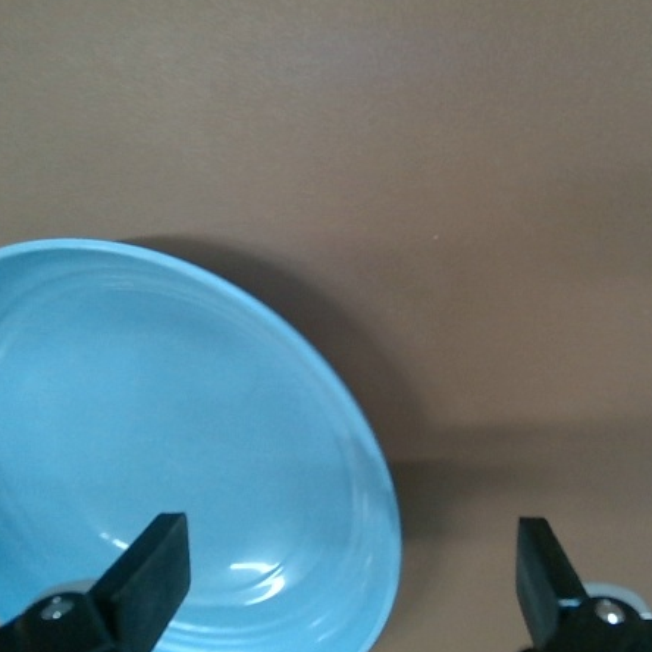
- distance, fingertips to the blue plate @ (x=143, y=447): 4.1 inches
